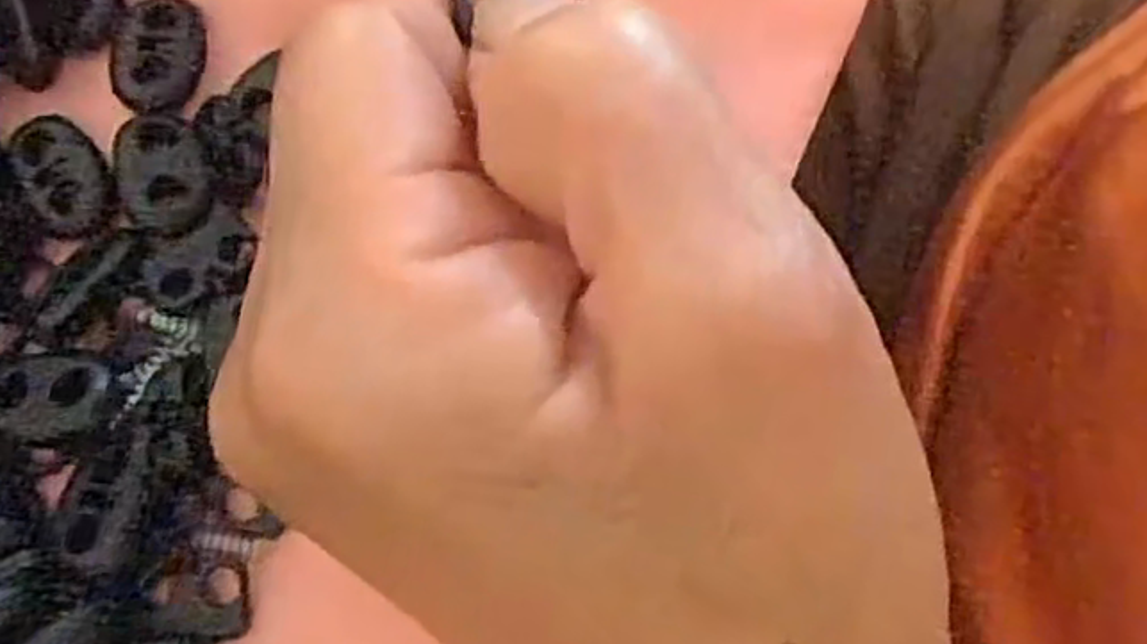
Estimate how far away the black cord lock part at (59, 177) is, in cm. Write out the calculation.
Edge pixels: (24, 123), (95, 229)
Real span ≈ 2.0 cm
Span in pixels = √((95 - 24)² + (229 - 123)²) = 128 px
Focal length ≈ 1170 px
Depth = focal length × real span / span in pixels = 1170 × 2.0 / 128 = 18.3 cm
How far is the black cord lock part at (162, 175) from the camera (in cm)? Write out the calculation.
Edge pixels: (162, 115), (162, 234)
Real span ≈ 1.9 cm
Span in pixels = 234 - 115 = 119 px
Depth = focal length × real span / span in pixels = 1170 × 1.9 / 119 = 18.7 cm
